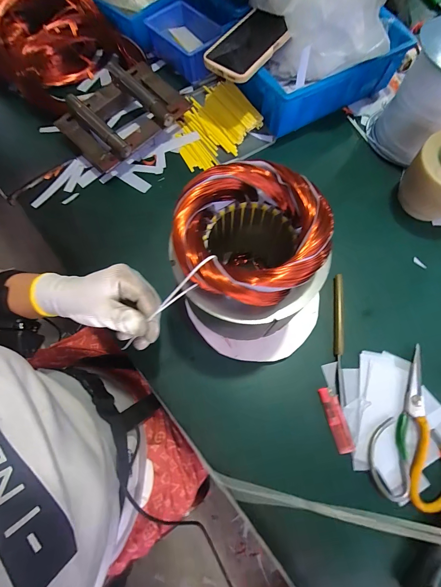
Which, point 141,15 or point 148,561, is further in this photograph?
point 148,561

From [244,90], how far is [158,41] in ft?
0.705

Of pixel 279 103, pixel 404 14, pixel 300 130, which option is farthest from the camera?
pixel 404 14

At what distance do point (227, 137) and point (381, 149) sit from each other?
27.6 cm

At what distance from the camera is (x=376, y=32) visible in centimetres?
41.4

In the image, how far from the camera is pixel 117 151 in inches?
17.47

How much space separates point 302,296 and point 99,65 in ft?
2.105

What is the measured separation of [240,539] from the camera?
3.105ft

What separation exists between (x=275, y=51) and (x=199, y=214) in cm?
39.7

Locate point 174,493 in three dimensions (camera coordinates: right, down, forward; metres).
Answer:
(-0.082, 0.356, 0.491)

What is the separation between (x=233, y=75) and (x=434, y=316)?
47.0 cm

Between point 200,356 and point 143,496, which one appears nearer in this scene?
point 200,356

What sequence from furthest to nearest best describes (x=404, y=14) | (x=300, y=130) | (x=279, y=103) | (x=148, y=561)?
(x=148, y=561) > (x=404, y=14) > (x=300, y=130) > (x=279, y=103)

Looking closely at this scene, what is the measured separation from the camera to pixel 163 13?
0.541 meters

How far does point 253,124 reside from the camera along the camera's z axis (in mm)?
490

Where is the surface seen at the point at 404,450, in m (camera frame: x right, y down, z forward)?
(0.228, 0.195, 0.342)

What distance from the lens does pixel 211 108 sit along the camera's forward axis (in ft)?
1.674

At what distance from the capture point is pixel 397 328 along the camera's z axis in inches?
15.72

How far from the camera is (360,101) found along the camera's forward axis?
533 millimetres

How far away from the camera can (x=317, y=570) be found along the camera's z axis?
32.3 cm

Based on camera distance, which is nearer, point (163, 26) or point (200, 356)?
point (200, 356)

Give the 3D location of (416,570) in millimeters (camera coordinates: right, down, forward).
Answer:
(211, 299, 297)

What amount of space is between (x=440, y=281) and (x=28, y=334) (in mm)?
572
